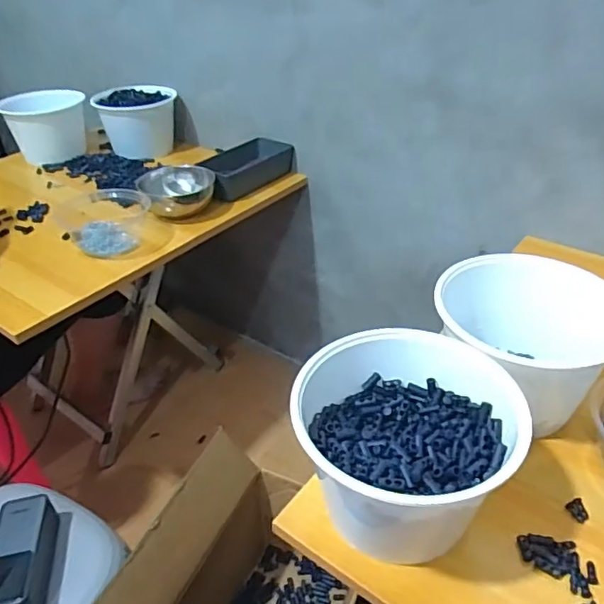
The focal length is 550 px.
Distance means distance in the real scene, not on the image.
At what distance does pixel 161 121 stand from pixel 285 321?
516 mm

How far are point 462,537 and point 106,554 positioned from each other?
0.432m

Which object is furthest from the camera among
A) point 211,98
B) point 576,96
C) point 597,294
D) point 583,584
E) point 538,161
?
point 211,98

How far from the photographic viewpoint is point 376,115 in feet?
2.868

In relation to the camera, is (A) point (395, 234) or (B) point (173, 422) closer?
(A) point (395, 234)

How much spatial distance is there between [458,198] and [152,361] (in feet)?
2.671

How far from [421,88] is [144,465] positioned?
870mm

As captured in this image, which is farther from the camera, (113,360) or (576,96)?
(113,360)

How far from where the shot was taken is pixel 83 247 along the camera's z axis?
2.695ft

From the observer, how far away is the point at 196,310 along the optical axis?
1.519 m

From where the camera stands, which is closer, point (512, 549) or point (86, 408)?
point (512, 549)

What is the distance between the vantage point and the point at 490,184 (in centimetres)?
84.2

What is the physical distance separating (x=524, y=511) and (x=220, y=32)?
94.4 cm

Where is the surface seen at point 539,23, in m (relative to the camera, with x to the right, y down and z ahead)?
(0.304, -0.356, 0.700)

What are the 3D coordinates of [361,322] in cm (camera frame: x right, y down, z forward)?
(12.8, 4.5, 118.5)

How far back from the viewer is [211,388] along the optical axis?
4.306ft

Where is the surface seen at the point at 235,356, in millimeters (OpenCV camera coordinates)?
(-174, 141, 1423)

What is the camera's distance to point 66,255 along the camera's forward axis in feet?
2.692

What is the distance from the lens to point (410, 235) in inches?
37.83

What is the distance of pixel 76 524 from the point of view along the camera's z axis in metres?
0.672

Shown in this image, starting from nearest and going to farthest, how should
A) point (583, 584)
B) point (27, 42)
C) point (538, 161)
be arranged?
point (583, 584)
point (538, 161)
point (27, 42)

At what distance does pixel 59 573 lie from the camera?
62.9cm

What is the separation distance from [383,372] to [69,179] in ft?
2.743
